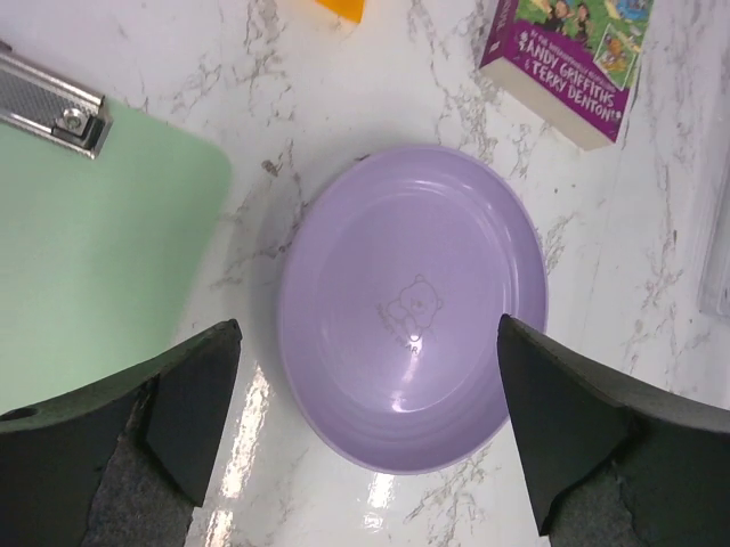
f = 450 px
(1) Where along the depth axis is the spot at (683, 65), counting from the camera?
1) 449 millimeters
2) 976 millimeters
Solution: 1
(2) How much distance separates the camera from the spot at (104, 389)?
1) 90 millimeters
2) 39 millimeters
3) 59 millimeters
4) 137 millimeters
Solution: 1
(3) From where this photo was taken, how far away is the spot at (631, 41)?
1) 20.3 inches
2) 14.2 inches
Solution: 2
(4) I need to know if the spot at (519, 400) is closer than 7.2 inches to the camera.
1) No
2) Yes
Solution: 2
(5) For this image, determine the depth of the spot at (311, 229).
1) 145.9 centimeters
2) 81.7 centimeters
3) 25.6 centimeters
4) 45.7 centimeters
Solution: 3
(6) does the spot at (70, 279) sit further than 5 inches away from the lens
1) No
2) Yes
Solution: 2
